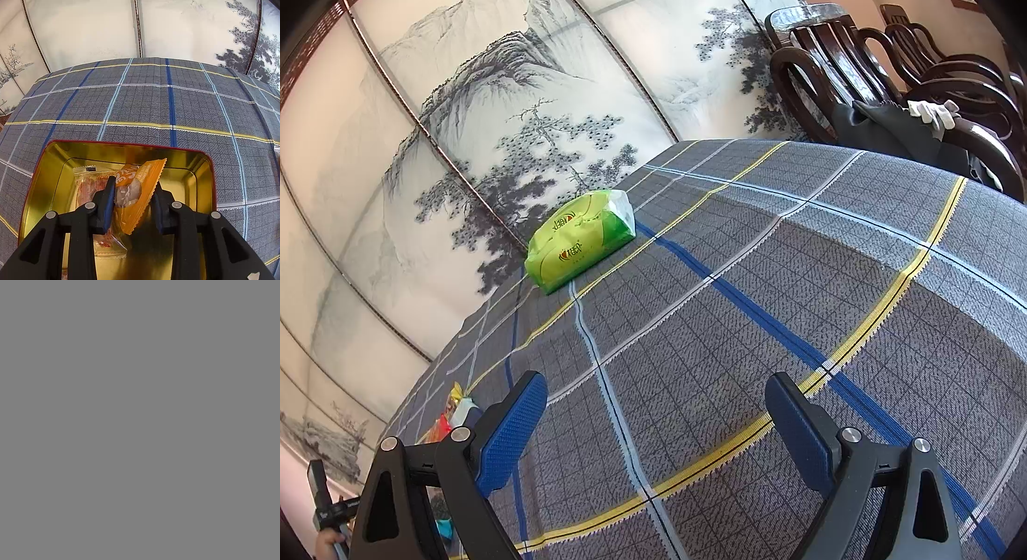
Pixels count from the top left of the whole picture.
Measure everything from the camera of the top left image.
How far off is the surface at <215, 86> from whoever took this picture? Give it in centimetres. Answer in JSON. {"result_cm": 25.5}
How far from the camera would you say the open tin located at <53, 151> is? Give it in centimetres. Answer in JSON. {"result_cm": 13.0}
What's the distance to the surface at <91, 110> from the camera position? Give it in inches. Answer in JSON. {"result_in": 8.8}
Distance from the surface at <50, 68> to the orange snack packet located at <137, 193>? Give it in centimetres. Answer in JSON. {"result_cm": 76.7}
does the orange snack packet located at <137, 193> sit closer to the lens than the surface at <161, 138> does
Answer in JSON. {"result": true}
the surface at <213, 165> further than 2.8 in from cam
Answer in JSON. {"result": true}
